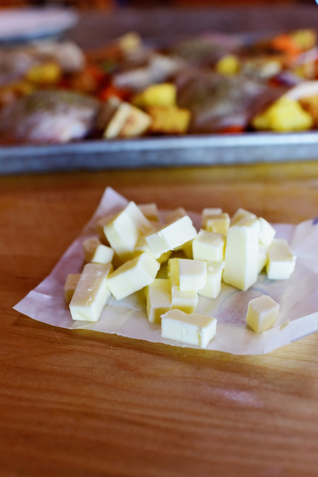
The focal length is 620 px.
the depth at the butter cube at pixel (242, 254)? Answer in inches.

The butter cube at pixel (242, 254) is at a depth of 12.0 inches.

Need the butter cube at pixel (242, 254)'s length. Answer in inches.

Measured along its longest side, the butter cube at pixel (242, 254) is about 1.4 inches.

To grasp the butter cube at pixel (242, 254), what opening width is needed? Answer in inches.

To fit around the butter cube at pixel (242, 254), the fingers should spread 0.6 inches.

